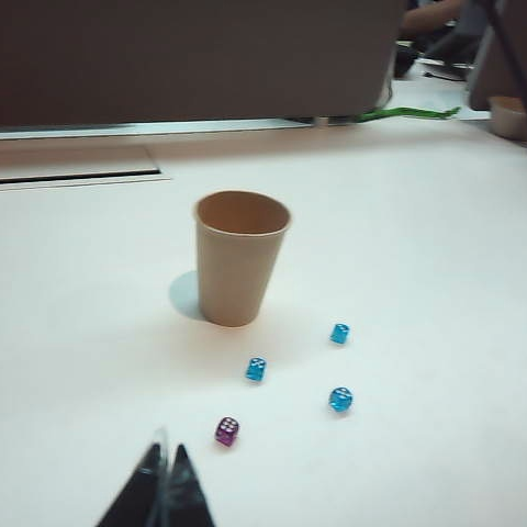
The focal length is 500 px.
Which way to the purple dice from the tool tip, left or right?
Looks like right.
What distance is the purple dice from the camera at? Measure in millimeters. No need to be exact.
Estimated at 309 millimeters.
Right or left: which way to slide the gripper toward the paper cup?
The answer is right.
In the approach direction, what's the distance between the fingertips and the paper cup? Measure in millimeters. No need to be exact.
Looks like 255 millimeters.
